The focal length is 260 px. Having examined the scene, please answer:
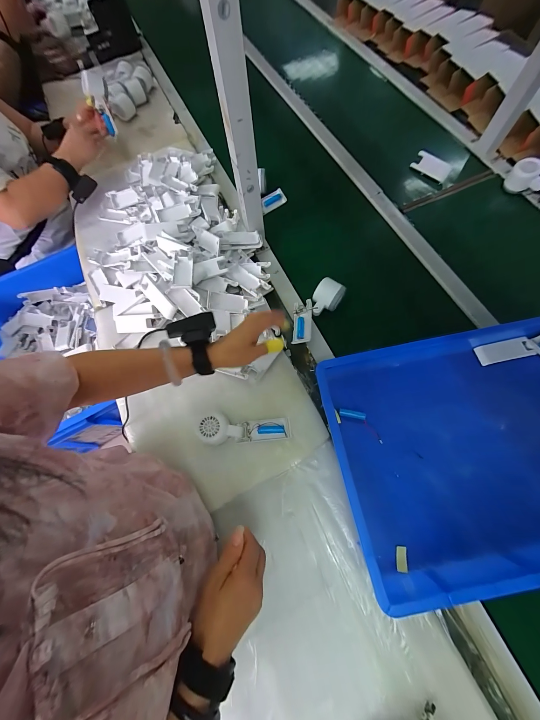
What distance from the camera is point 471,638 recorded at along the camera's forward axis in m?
0.375

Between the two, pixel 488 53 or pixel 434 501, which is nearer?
pixel 434 501

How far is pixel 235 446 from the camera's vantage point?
47.7 centimetres

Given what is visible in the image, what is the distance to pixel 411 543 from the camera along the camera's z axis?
1.364 ft

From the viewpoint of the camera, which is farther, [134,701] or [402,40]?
[402,40]

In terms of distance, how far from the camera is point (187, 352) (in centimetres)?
37.5

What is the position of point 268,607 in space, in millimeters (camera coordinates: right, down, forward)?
(-3, 392, 411)

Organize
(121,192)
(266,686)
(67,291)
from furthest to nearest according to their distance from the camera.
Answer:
1. (67,291)
2. (121,192)
3. (266,686)

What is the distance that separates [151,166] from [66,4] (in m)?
1.119

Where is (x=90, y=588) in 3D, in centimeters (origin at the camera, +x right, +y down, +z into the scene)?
(-13.8, 17.5, 19.9)

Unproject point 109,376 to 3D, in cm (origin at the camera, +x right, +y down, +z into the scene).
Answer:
(-22.0, 2.2, 35.6)

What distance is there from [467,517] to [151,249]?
0.791 meters

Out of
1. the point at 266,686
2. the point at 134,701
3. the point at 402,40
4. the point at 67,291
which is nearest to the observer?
the point at 134,701

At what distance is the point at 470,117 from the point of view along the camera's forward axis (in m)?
0.781

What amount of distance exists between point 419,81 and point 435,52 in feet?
0.281

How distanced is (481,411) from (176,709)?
23.31 inches

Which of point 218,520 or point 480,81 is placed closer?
point 218,520

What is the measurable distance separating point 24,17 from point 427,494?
1.790 m

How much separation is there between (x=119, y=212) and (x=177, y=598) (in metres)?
0.840

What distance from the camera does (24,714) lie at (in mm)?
141

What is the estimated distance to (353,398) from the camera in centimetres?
51.0

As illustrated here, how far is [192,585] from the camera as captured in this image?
328 millimetres

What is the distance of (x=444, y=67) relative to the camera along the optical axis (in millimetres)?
813
